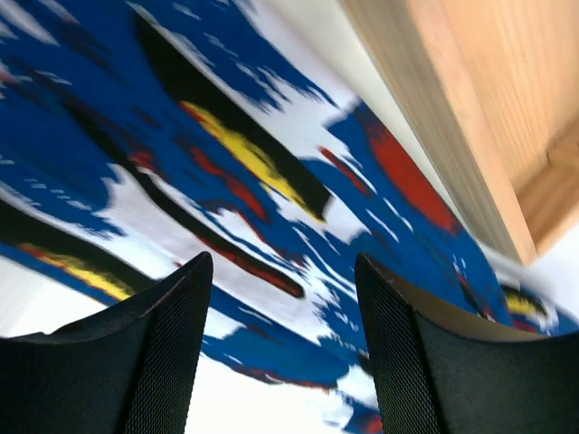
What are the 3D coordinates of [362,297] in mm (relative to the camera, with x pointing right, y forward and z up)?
(28, 140, -31)

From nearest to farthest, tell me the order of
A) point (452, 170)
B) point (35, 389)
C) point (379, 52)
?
point (35, 389), point (379, 52), point (452, 170)

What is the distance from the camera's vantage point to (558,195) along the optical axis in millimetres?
297

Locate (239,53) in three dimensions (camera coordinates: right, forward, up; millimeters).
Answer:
(-25, 171, 80)

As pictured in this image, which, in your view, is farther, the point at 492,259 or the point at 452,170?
the point at 492,259

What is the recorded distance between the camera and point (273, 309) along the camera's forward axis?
25.2 cm

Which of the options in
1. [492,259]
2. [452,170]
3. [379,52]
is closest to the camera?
[379,52]

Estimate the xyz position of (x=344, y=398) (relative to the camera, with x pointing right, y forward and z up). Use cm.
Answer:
(5.4, 35.2, -17.9)

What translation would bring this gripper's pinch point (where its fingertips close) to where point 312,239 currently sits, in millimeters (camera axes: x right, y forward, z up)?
(18, 86, 5)

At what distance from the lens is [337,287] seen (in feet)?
0.842

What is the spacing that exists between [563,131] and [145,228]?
34.5cm

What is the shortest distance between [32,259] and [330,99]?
0.177m

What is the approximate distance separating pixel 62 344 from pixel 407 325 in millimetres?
73

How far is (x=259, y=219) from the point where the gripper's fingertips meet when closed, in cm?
7.2

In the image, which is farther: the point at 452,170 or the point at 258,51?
the point at 452,170

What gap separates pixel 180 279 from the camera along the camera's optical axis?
0.364 feet

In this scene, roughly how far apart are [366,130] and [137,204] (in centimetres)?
13.4

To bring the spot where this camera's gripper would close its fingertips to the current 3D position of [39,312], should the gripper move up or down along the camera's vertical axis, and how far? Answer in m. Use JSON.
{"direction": "down", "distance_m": 0.035}

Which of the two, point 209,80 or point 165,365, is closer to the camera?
point 165,365

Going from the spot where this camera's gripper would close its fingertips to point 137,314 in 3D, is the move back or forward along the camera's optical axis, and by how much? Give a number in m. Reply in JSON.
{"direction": "back", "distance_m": 0.064}

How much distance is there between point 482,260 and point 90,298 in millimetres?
283

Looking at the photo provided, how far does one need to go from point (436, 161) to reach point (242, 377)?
0.226m

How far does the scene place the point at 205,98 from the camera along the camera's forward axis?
17.6 centimetres

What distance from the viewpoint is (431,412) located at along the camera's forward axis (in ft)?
0.247

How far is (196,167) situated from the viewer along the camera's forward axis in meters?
0.190

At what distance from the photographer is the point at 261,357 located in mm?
275

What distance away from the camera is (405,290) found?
102 mm
